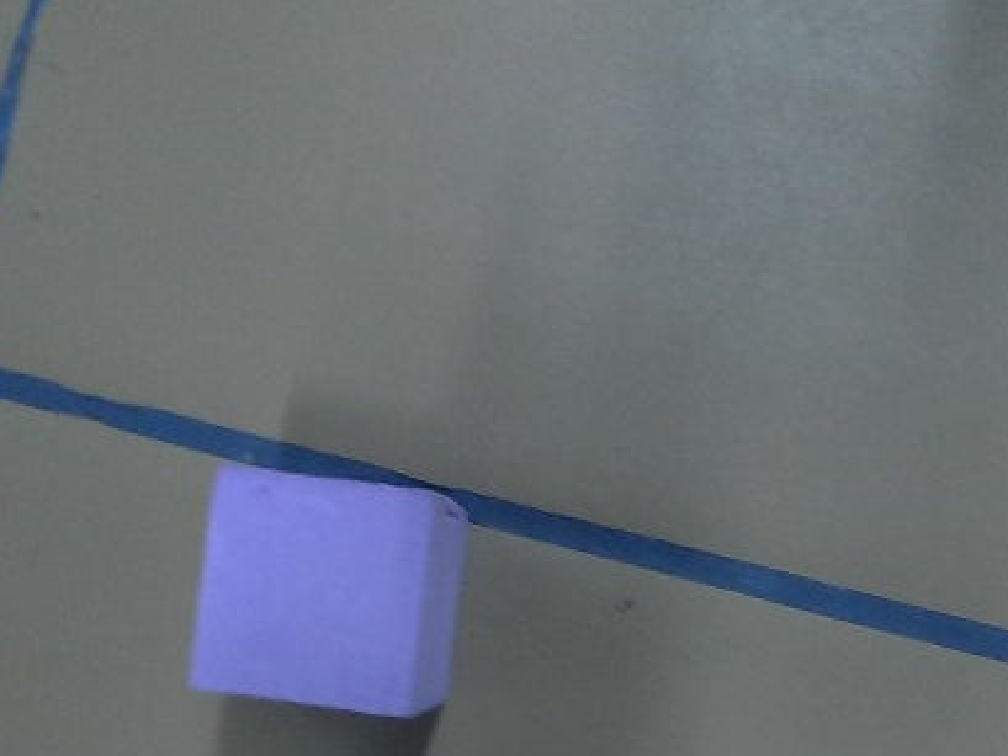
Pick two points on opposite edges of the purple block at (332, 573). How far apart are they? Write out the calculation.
True size ~ 5.9 cm
Edges: (315, 706), (345, 481)
Apparent size = sqrt((345 - 315)**2 + (706 - 481)**2) = 227 px
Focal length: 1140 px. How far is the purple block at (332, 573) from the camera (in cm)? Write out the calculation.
Distance from the camera = focal length * true size / apparent size = 1140 * 5.9 / 227 = 29.6 cm
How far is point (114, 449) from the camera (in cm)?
36.8
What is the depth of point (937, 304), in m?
0.358
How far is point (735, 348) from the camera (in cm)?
36.0
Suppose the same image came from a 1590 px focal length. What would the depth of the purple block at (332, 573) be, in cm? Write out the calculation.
Distance from the camera = focal length * true size / apparent size = 1590 * 5.9 / 227 = 41.3 cm
